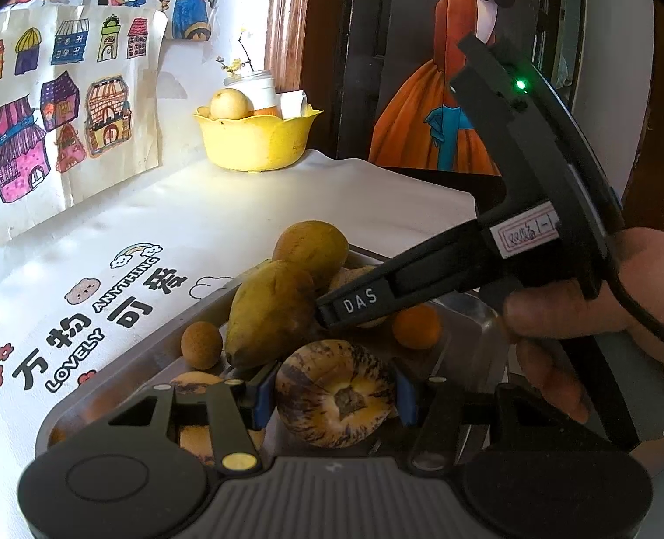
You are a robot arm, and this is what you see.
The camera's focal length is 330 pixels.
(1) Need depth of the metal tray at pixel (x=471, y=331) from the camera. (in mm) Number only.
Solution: 234
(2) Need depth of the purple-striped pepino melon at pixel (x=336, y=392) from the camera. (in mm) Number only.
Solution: 119
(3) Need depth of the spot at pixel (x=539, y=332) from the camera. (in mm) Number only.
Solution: 100
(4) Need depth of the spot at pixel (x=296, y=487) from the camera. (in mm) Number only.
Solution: 50
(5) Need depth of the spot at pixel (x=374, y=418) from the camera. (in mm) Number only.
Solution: 120
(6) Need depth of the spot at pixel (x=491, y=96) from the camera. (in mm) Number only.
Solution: 85
